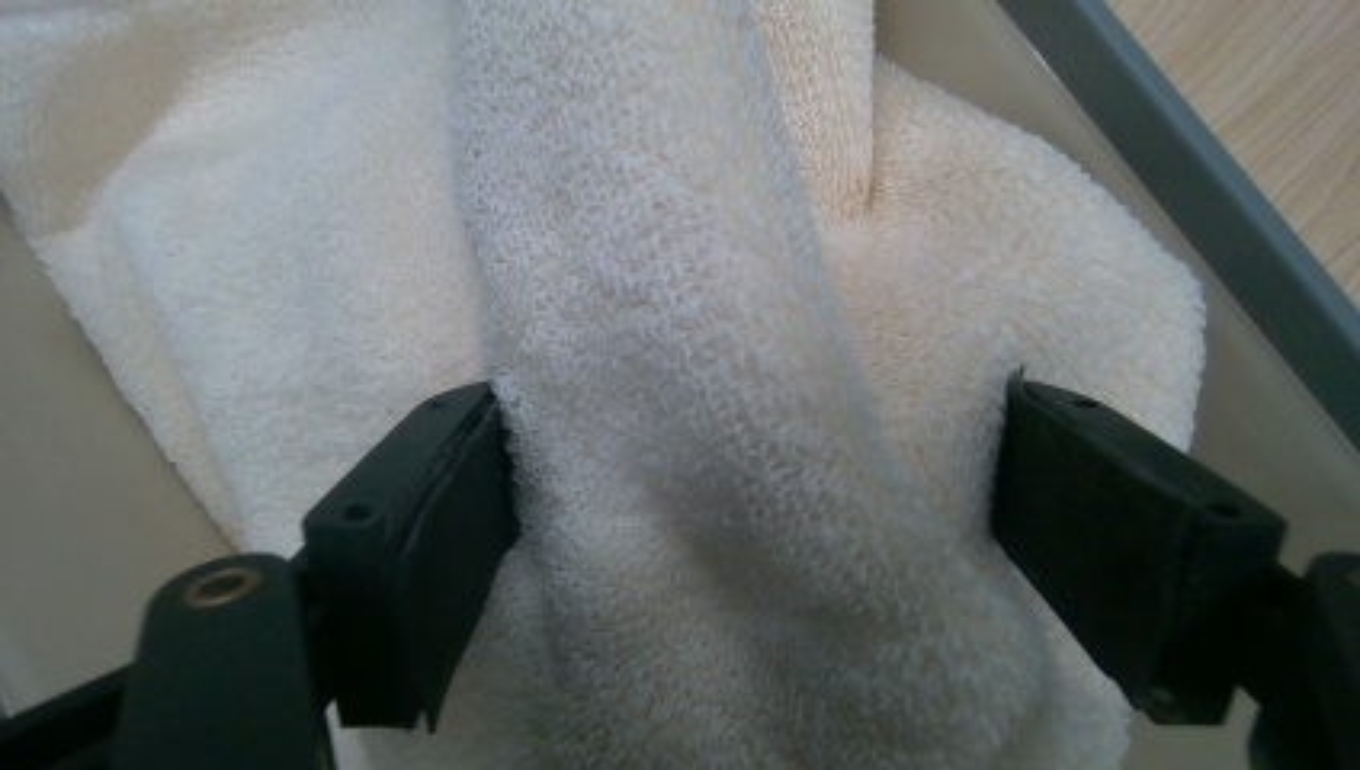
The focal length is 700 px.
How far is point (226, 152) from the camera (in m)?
0.138
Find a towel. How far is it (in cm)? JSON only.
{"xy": [630, 206], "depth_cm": 7.9}
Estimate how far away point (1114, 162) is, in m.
0.116
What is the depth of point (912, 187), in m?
0.111
